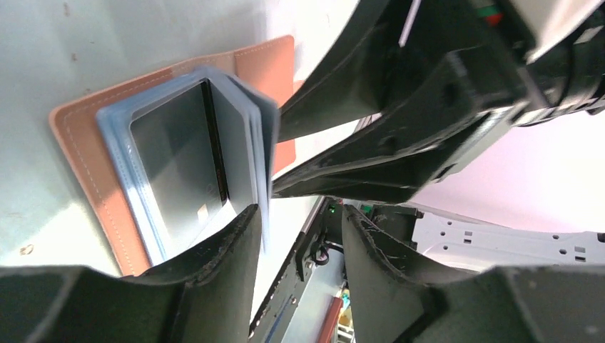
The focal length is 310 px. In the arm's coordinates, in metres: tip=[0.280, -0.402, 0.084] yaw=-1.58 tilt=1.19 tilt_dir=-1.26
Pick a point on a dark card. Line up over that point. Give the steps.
Dark card: at (178, 153)
Spot straight below the gripper: (181, 176)
Error right in the image ≈ 0.001 m
Error up in the image ≈ 0.015 m
Image right, in the arm's axes = (cos(yaw), sin(yaw)) = (cos(-1.58), sin(-1.58)) = (-0.009, -1.000)
Image up, in the arm's axes = (-sin(yaw), cos(yaw)) = (1.000, -0.009)
Move = error right × image right + error up × image up = 0.001 × (-0.009, -1.000) + 0.015 × (1.000, -0.009) = (0.015, -0.001) m
Target = tip + move = (0.280, -0.402) + (0.015, -0.001) = (0.295, -0.403) m
Length of the move = √(0.015² + (-0.001)²) = 0.015 m
Already lined up (within 0.02 m)? 0.015 < 0.02, so yes
